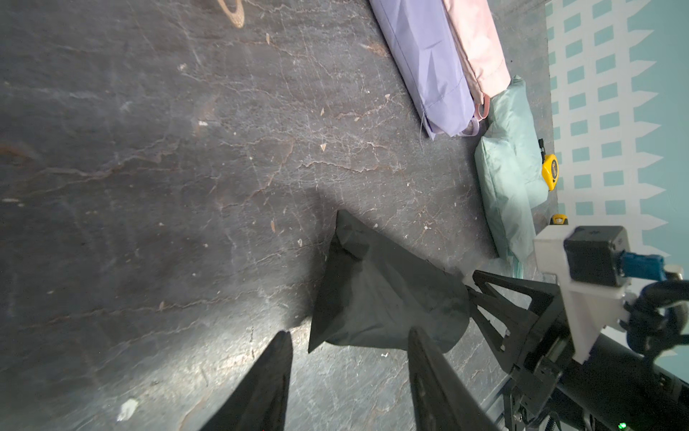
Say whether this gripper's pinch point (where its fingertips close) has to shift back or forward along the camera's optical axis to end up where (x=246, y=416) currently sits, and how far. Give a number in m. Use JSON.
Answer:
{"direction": "back", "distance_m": 0.035}

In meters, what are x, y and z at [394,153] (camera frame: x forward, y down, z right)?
(0.226, -0.049, 0.044)

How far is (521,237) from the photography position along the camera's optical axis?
32.3 cm

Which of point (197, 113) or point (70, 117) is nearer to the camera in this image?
point (70, 117)

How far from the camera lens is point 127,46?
4.52 inches

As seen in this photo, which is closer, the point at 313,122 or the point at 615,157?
the point at 313,122

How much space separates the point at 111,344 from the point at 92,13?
0.455ft

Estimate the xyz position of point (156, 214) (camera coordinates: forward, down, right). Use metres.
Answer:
(0.118, 0.002, -0.094)

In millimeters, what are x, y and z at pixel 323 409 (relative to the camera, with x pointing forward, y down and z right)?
(168, 131, -17)

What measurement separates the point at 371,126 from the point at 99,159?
173mm

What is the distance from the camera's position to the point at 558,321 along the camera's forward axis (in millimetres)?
210

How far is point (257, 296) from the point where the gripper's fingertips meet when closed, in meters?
0.074

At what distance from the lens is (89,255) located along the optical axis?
0.340 feet

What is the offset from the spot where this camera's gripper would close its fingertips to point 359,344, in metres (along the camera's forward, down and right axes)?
(0.067, 0.035, 0.008)

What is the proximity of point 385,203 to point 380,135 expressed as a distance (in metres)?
0.057

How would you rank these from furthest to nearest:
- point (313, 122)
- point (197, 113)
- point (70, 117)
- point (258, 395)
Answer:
point (313, 122) > point (197, 113) > point (70, 117) > point (258, 395)

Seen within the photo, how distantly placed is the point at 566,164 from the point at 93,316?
83.3 cm

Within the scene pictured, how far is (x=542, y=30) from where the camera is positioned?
56.2 centimetres

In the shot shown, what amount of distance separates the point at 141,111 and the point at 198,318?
0.331 ft

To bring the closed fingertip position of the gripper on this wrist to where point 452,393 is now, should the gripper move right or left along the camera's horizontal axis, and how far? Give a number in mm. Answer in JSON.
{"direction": "right", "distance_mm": 27}

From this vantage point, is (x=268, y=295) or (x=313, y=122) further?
(x=313, y=122)

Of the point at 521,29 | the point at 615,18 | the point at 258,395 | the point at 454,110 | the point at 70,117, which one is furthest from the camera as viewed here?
the point at 615,18

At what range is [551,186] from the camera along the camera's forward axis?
0.467 metres

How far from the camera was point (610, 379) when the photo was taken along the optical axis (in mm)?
182

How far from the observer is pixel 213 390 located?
0.421 feet

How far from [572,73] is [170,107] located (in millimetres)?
832

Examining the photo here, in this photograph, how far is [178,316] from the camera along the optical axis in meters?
0.121
